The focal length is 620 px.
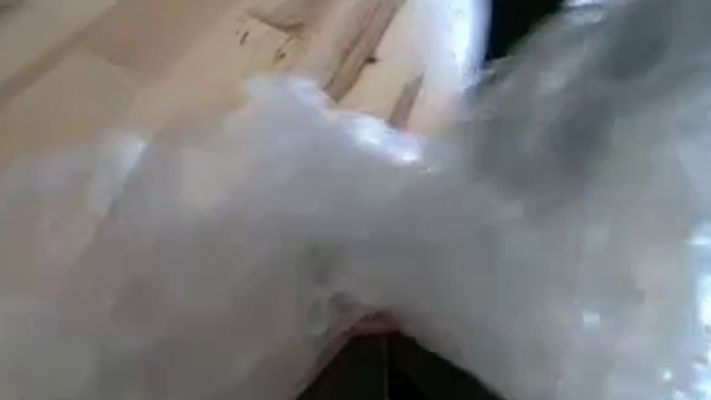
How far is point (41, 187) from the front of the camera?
0.797 ft

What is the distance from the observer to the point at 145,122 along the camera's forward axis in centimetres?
28.5

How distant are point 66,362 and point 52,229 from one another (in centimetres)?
5.7

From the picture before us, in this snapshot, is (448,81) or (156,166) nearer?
(156,166)

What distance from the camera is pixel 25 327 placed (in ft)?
0.677

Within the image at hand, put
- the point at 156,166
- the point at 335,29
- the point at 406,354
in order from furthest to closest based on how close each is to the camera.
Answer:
the point at 335,29, the point at 156,166, the point at 406,354

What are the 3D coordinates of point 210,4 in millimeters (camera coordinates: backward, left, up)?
(-363, 84, 111)

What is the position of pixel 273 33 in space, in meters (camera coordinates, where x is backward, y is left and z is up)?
(-0.366, 0.048, 0.095)

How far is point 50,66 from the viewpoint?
0.289m

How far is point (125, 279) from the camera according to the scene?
0.230 m

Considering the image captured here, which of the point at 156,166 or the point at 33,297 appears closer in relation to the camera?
the point at 33,297

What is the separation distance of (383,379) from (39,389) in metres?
0.159

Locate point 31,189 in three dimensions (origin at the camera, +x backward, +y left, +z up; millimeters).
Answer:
(-241, 129, 4)

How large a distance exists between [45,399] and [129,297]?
0.154 ft

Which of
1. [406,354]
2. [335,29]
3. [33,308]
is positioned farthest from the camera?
[335,29]

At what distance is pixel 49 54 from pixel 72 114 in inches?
1.64

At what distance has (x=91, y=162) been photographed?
25.9 cm

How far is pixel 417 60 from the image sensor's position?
39.8cm

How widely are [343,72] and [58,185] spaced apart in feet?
0.578

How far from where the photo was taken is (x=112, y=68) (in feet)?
0.992

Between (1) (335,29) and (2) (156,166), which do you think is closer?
(2) (156,166)

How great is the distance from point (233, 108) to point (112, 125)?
0.060 metres

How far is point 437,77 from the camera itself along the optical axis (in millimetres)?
392
